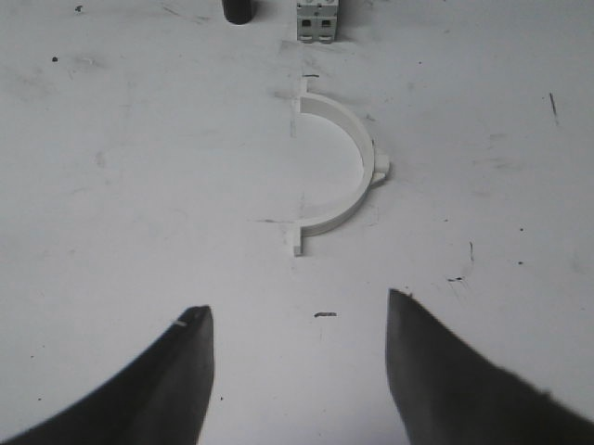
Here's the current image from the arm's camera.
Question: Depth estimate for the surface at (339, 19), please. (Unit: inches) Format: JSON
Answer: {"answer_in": 17}

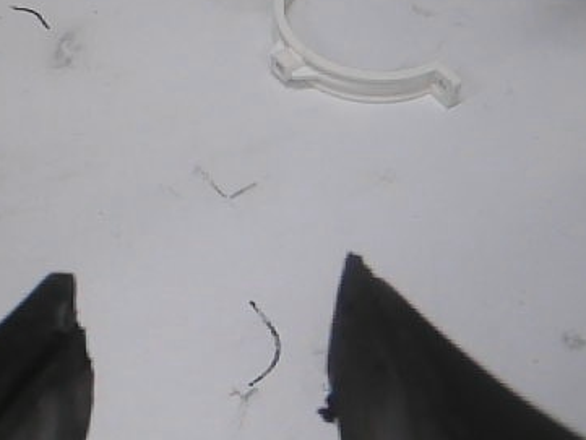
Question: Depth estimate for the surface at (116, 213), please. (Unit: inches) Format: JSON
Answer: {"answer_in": 16}

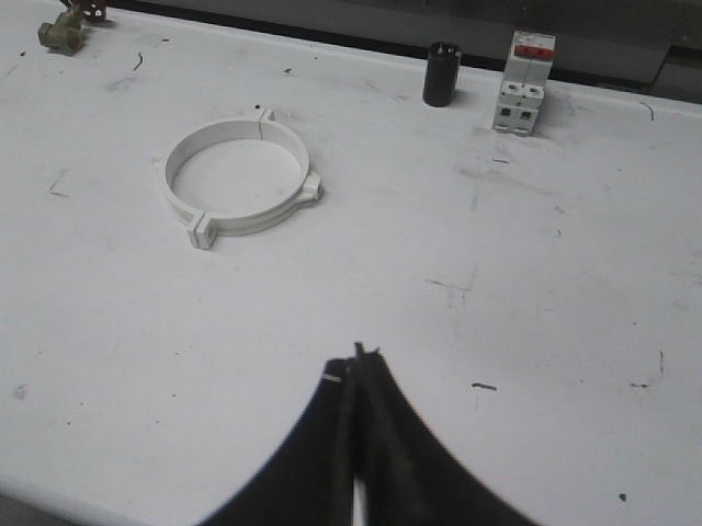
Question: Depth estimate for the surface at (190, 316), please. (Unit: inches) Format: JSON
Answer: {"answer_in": 15}

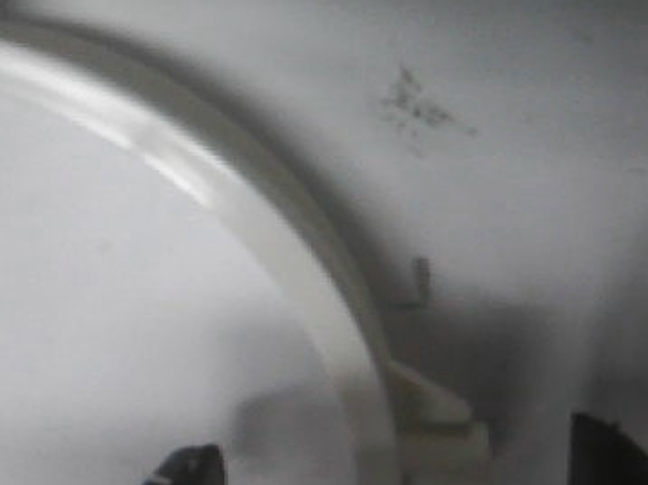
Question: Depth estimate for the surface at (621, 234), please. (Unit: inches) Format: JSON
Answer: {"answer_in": 5}

